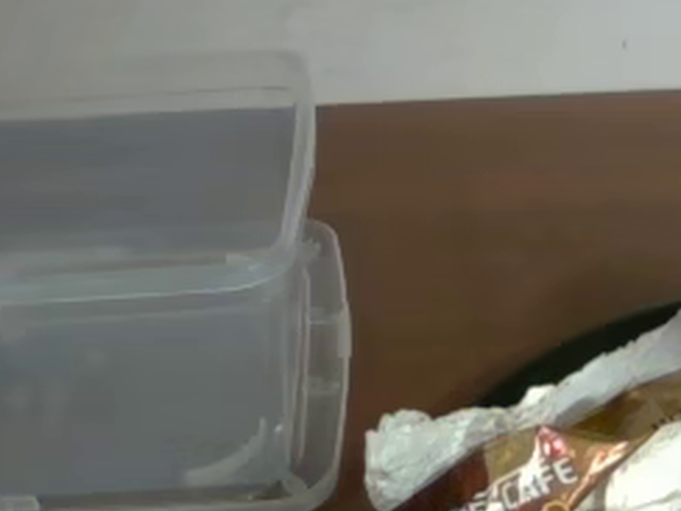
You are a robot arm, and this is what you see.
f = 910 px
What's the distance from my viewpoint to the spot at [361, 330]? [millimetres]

404 millimetres.

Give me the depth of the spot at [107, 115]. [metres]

0.427 metres.

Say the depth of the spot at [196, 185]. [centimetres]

44.7 centimetres.

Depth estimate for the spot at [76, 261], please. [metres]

0.456 metres.

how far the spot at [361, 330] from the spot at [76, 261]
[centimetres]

15.4 centimetres.

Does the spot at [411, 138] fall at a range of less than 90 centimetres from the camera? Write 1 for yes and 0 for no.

1

